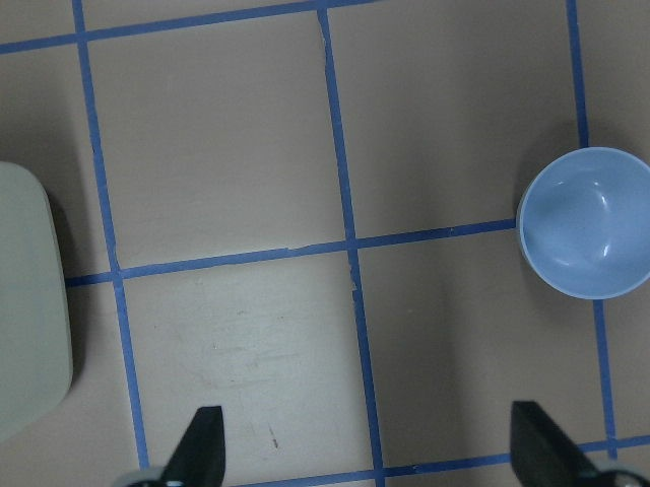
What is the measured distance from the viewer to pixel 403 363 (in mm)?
477

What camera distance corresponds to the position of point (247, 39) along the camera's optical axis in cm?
46.0

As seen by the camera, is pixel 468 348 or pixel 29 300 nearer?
pixel 29 300

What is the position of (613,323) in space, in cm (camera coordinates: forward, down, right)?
(47.4, 8.2, 28.8)

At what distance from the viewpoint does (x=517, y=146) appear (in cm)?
46.5

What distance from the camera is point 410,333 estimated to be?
1.558 ft

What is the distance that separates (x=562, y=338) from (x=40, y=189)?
0.53 metres

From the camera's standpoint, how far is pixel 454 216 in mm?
468

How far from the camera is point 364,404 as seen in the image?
0.48m

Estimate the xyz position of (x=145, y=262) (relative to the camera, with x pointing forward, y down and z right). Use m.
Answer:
(0.473, 0.020, -0.185)

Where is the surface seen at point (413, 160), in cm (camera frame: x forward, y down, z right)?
(46.5, -8.1, 8.4)

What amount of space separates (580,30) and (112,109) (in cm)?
46.6

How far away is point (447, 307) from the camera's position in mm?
473

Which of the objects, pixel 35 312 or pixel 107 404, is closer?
pixel 35 312

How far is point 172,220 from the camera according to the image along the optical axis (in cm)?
47.1

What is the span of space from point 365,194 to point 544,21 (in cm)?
24.2

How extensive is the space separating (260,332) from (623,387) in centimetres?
37.3

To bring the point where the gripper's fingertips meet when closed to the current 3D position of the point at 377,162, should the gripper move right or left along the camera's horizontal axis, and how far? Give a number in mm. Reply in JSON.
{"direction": "right", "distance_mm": 36}

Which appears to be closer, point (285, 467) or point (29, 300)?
point (29, 300)

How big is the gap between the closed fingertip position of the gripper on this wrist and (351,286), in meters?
0.31

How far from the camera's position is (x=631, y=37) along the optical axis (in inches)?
17.97

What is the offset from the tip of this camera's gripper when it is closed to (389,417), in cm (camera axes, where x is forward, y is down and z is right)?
(31.9, 12.0, 4.9)

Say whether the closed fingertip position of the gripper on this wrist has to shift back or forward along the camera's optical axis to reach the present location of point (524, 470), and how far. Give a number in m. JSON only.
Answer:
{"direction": "back", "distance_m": 0.024}

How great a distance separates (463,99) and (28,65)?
43.1 centimetres

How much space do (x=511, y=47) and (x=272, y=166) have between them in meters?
0.26
